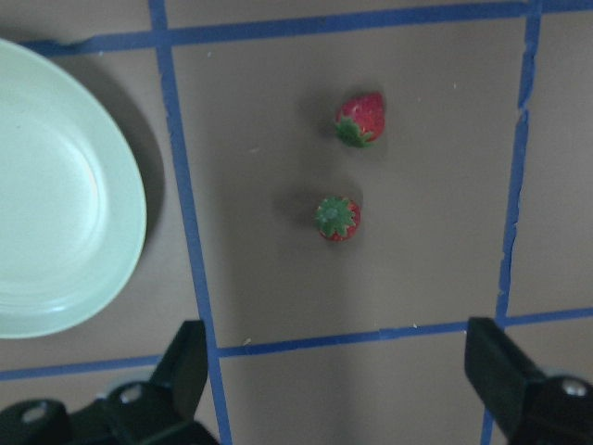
Input: The strawberry at pixel <361, 116> sits on which side of the fingers, left or right?
Output: Right, as far as I can tell.
Input: how much further forward from the jaw tips to the strawberry at pixel <361, 116>
No need to be exact.
Output: 12 cm along the approach axis.
Input: How far must the end effector travel sideways and vertically to aim directly at the plate at pixel <72, 203>? No need to be exact.
Output: Slide 17 cm left and 2 cm up.
Input: What is the depth gap between the gripper fingertips and the plate at pixel <72, 203>, along the approach direction only? No need to be exact.
Output: 13 cm.
